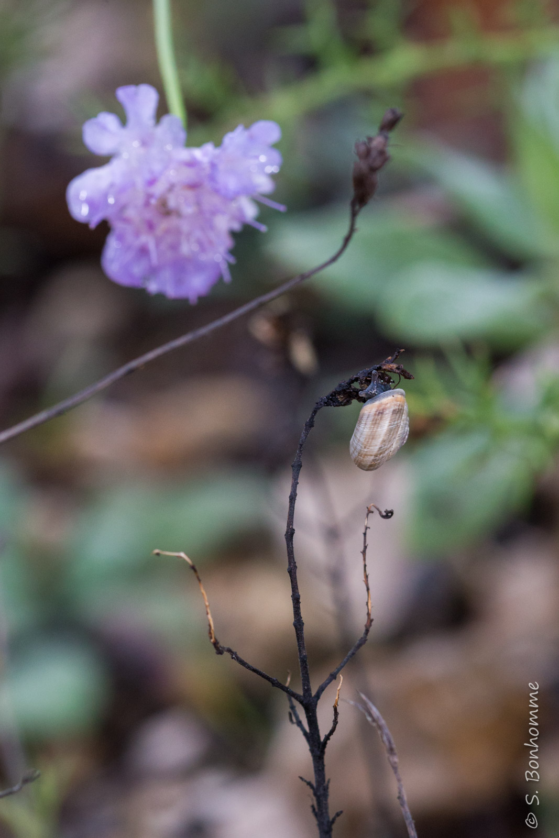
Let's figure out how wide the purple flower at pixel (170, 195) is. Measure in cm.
2.8 cm

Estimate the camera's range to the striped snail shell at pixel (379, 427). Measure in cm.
14.2 cm

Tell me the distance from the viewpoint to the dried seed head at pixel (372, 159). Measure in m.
0.140 m

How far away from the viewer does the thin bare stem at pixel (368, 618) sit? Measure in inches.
5.6 in

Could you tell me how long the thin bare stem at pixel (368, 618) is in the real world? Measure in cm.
2.5 cm

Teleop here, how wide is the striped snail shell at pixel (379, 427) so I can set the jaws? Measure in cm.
0.7 cm

